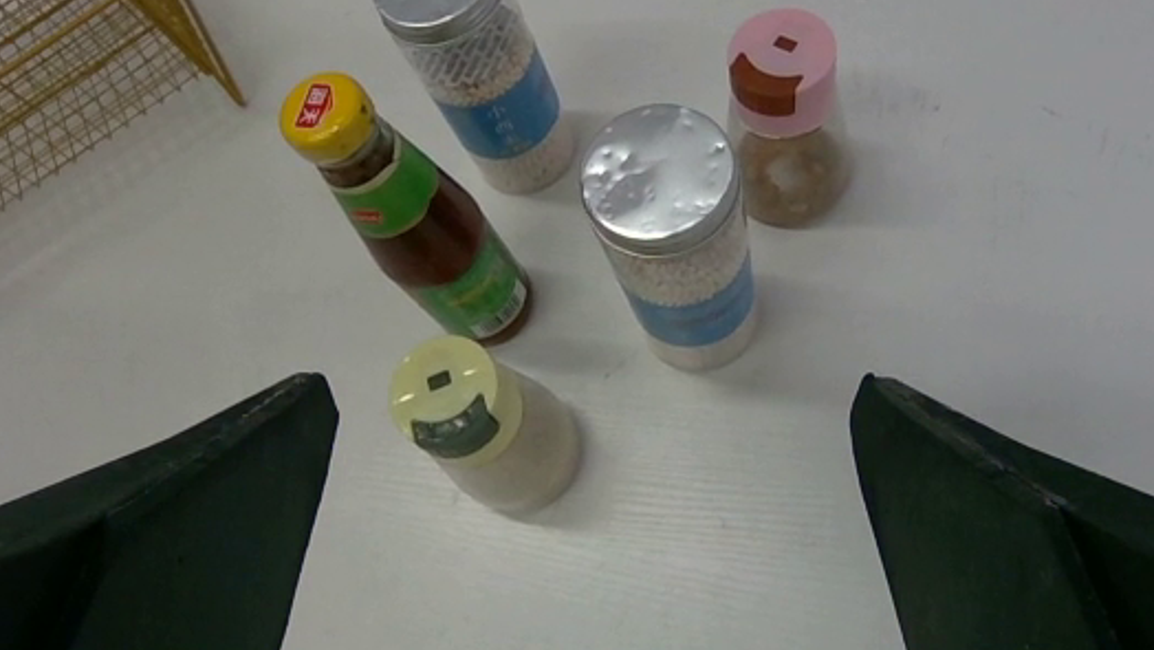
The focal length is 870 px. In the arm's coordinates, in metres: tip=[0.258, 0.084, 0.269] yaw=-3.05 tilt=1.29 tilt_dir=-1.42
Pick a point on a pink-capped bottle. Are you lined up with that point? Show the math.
Pink-capped bottle: pixel (782, 53)
Spot straight below the gripper: (728, 560)
Error right in the picture ≈ 0.046 m
Error up in the picture ≈ 0.193 m
Picture right, in the arm's axes = (cos(yaw), sin(yaw)) = (cos(-3.05), sin(-3.05)) = (-0.996, -0.091)
Picture up, in the arm's axes = (-sin(yaw), cos(yaw)) = (0.091, -0.996)
Move = error right * picture right + error up * picture up = 0.046 * (-0.996, -0.091) + 0.193 * (0.091, -0.996) = (-0.028, -0.196) m
Goal = tip + move = (0.258, 0.084) + (-0.028, -0.196) = (0.230, -0.112) m
Distance to move = sqrt((-0.028)^2 + (-0.196)^2) = 0.198 m
Lined up (within 0.02 m)? 0.198 >= 0.02, so no
